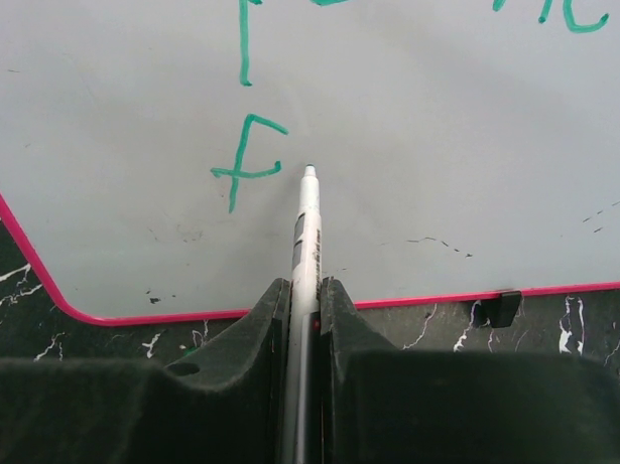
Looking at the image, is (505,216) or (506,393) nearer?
(506,393)

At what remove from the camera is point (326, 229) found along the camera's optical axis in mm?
226

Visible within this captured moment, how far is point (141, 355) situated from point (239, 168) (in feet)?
0.509

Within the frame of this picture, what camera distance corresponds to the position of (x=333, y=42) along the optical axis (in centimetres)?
16.3

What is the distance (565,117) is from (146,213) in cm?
19.8

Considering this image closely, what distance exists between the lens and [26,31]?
0.156 meters

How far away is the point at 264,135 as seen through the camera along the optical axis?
18.8 centimetres

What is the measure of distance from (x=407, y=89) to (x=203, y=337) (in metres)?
0.199

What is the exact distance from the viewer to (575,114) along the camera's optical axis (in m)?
0.189

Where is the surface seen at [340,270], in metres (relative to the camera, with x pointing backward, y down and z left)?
(-0.247, 0.022, -0.017)

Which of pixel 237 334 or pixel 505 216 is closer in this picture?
pixel 237 334

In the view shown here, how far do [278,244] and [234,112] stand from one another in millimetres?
76

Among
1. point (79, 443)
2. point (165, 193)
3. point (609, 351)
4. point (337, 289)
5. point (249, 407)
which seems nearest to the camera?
point (79, 443)

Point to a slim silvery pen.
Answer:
[307, 223]

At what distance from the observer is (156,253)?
22.8 cm

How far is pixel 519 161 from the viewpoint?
20.5cm

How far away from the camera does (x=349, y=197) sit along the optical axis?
0.213m

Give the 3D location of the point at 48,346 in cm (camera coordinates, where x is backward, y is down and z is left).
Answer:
(-27.9, 7.2, 16.4)
